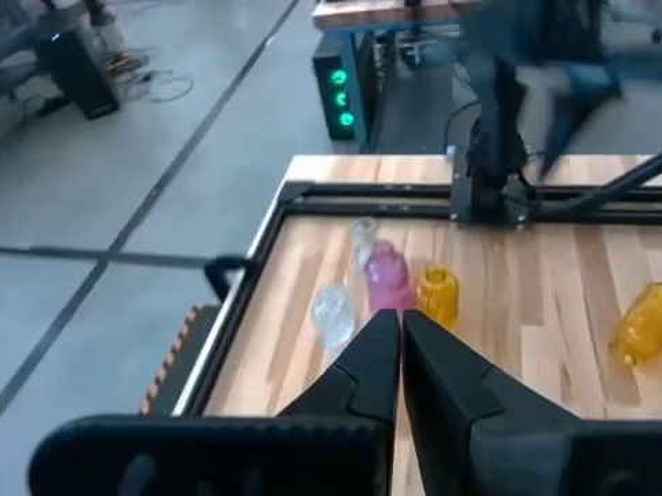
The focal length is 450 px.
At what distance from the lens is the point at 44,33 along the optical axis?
308.9cm

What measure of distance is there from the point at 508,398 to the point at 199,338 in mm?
1822

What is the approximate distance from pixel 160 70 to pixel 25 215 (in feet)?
5.835

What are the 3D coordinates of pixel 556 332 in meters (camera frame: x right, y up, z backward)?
(0.304, -0.114, -0.579)

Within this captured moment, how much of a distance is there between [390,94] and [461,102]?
0.419 m

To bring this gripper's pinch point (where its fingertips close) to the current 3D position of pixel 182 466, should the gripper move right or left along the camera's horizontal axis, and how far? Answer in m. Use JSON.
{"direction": "left", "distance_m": 0.030}

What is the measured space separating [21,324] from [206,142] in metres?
1.440

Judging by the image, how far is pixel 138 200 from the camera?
2.588m

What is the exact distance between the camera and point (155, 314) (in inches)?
76.55

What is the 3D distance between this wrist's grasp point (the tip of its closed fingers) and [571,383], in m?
0.525

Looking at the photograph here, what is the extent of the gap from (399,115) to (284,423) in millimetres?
2494

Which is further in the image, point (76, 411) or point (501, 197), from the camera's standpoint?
point (76, 411)

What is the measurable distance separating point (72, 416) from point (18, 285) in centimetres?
92.4

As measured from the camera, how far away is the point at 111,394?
1.700 metres

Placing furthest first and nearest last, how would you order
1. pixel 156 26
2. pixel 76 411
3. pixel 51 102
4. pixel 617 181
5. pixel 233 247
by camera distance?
pixel 156 26 > pixel 51 102 > pixel 233 247 > pixel 76 411 > pixel 617 181

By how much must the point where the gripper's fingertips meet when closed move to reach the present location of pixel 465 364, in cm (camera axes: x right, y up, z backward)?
(0.5, 0.0, 3.5)

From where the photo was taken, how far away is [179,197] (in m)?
2.526

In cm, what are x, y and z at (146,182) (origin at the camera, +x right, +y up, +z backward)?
(-107.6, 38.6, -270.3)

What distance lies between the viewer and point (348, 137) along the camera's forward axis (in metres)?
2.504

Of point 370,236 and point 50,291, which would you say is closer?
point 370,236

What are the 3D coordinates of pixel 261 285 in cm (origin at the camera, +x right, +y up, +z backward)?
(-11.2, -6.2, -74.2)

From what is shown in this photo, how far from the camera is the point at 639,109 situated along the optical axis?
2.324 metres

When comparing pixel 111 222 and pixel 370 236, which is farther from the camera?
pixel 111 222

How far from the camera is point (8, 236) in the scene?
100.70 inches

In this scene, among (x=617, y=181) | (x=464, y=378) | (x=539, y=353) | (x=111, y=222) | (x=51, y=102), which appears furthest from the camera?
(x=51, y=102)

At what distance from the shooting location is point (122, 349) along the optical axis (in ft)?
6.054

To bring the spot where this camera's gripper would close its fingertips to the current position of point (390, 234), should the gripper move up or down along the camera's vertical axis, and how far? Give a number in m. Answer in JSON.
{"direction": "up", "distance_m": 0.043}
